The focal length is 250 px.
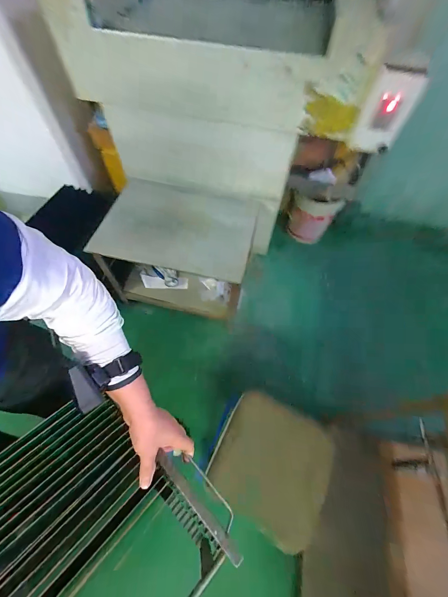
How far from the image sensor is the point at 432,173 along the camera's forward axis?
1.376 meters

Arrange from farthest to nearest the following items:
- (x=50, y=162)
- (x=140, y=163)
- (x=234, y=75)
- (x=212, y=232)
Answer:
(x=50, y=162), (x=140, y=163), (x=212, y=232), (x=234, y=75)

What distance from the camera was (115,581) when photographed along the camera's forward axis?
1096mm

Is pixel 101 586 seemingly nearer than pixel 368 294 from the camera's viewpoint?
Yes

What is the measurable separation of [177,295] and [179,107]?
80.1 centimetres

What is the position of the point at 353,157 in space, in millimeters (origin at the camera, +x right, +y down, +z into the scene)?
(609, -665, 1174)

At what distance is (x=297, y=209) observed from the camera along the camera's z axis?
1543mm

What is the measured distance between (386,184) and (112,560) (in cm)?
240.8

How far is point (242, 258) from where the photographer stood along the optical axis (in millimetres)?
940

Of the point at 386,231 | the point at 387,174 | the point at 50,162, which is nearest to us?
the point at 50,162

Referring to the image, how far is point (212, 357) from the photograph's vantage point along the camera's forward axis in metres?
1.364

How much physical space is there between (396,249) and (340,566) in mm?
1649

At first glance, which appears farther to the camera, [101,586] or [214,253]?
[101,586]

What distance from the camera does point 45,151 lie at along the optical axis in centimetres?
125.9

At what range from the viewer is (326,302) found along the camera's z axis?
1.730m

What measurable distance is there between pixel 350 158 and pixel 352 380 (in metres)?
1.168

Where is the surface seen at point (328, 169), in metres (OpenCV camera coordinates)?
(0.531, -0.658, 1.272)

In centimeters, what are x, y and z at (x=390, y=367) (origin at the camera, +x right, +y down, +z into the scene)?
(91.4, 37.8, 137.0)

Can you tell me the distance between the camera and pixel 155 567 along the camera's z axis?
1095 mm

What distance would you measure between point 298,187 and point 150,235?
927 millimetres

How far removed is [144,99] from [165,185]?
331mm

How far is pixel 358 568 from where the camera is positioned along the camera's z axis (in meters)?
1.042

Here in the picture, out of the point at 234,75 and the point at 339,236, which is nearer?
the point at 234,75
